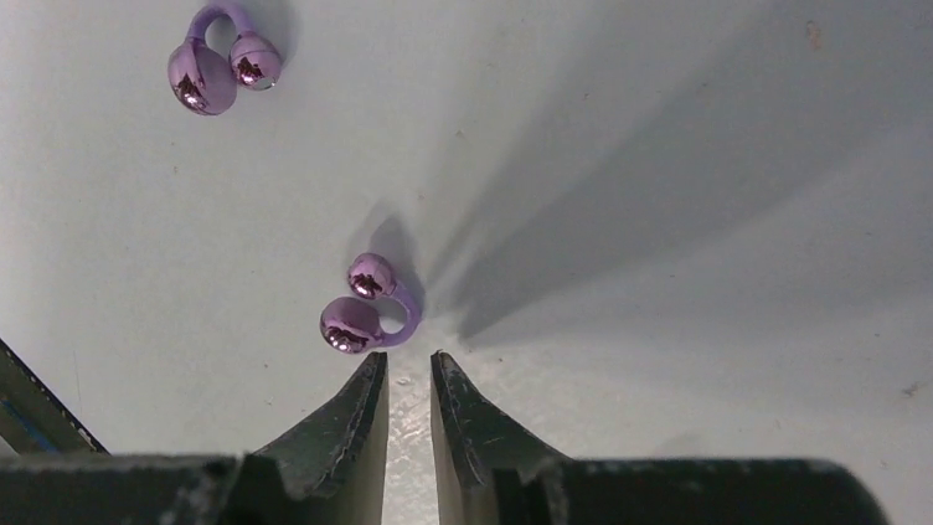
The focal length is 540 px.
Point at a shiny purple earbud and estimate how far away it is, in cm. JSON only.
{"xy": [207, 75], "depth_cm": 13.5}
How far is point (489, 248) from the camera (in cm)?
13.3
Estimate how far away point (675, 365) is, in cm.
12.4
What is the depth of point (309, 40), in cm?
12.9
